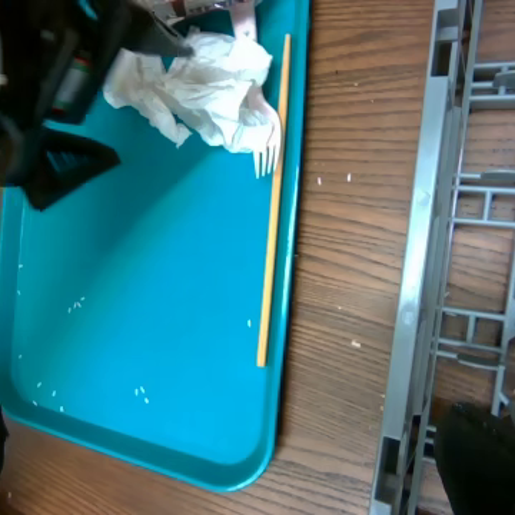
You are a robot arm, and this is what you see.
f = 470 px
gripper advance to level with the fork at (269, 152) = 26 centimetres
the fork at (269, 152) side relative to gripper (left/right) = Right
